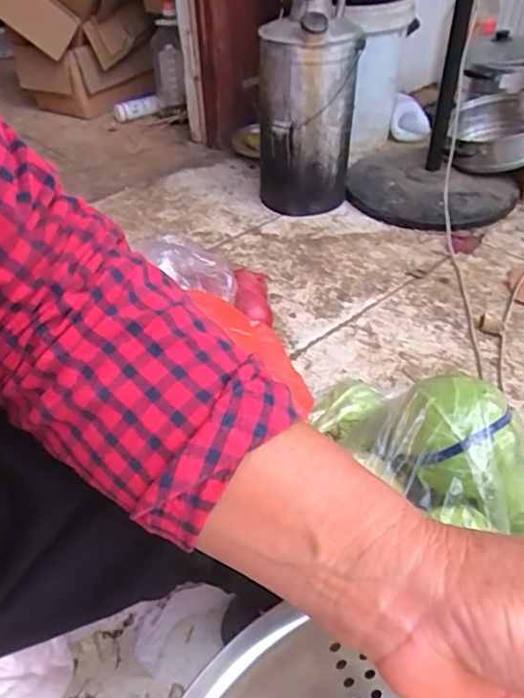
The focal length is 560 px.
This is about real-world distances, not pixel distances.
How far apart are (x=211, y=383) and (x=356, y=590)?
0.331 feet

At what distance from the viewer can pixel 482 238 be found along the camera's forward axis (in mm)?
1271

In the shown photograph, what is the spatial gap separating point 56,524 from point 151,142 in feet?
5.390

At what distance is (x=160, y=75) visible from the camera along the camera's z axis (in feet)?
5.774

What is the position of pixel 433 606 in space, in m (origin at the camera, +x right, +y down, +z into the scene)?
(0.059, 0.089, 0.191)

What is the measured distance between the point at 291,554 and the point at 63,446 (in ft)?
0.395

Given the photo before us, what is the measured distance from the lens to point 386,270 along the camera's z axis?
1200 mm

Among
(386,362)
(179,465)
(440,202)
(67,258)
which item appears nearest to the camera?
(179,465)

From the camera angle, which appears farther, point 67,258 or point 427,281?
point 427,281

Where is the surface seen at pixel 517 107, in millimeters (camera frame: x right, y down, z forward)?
(603, -569, 1408)

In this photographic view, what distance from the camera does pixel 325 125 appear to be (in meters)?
1.210

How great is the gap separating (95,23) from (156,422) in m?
1.738

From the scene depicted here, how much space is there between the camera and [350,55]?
113.4 centimetres

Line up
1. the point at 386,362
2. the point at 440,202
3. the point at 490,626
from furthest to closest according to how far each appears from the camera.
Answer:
the point at 440,202
the point at 386,362
the point at 490,626

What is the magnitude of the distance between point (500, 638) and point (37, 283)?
0.728 feet

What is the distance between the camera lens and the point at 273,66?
1162mm

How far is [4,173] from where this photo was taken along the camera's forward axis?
22.4 centimetres

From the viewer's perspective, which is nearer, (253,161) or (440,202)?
(440,202)

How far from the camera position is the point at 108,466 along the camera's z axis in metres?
0.245

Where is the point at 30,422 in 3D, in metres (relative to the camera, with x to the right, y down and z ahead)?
(-0.111, 0.035, 0.263)

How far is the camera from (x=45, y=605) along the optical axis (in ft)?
1.177

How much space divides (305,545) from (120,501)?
0.296 ft
